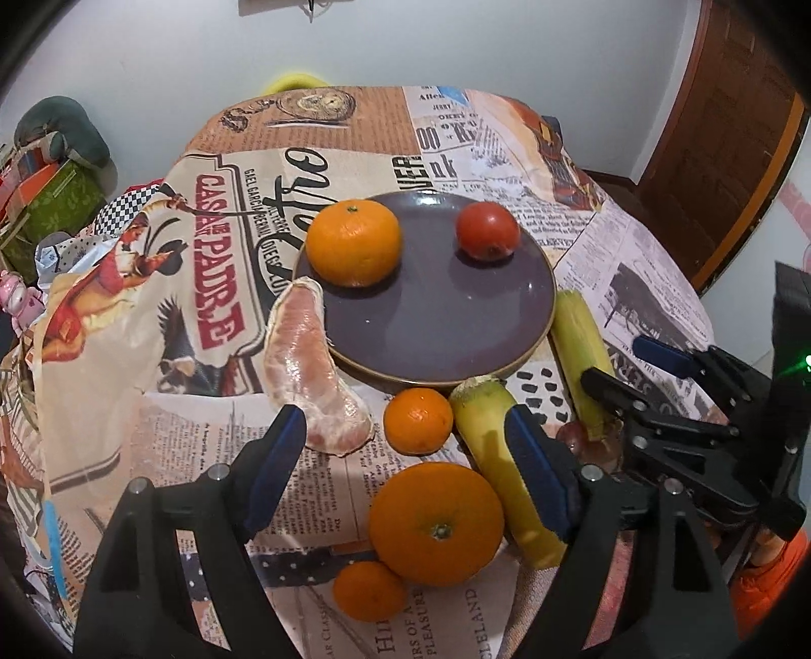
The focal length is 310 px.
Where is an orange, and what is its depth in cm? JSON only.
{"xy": [353, 243], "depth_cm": 19.0}
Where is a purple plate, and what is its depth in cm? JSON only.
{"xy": [449, 319], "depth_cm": 21.4}
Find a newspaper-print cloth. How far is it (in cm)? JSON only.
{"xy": [147, 369], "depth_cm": 17.0}
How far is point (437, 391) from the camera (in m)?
0.17
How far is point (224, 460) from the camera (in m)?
0.15
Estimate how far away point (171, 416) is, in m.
0.16
